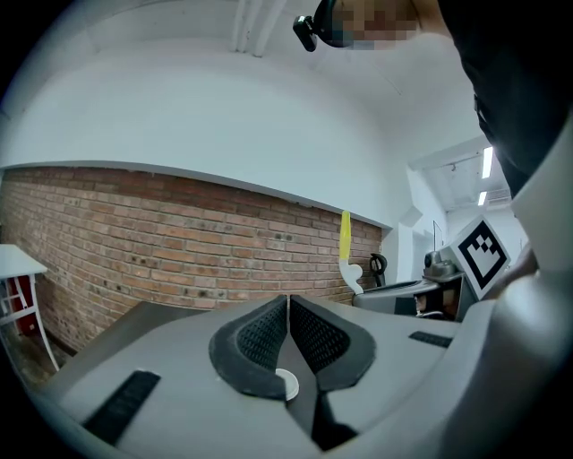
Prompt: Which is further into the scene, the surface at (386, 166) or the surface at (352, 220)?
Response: the surface at (386, 166)

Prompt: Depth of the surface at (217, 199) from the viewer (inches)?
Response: 25.9 inches

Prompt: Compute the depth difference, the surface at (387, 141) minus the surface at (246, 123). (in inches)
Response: 26.6 inches

